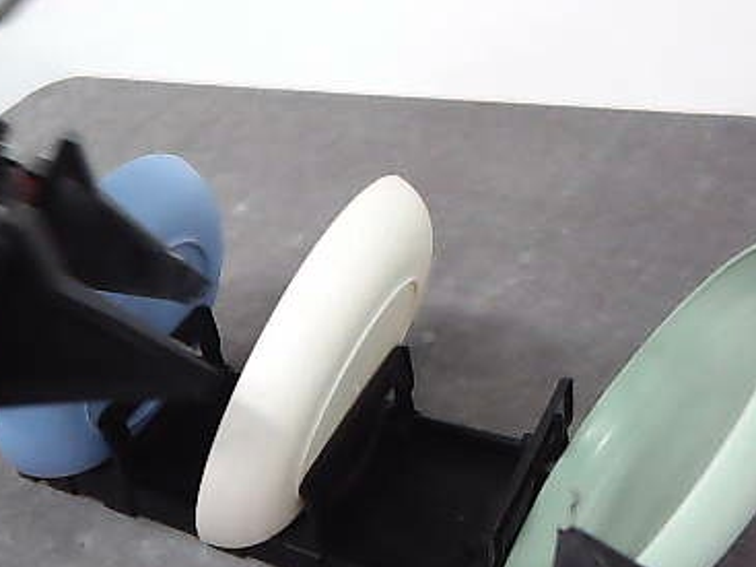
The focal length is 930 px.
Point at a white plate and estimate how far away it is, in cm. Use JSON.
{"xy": [349, 306], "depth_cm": 36.9}
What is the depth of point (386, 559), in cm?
47.6
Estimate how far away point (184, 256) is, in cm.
51.6
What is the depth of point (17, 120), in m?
1.063
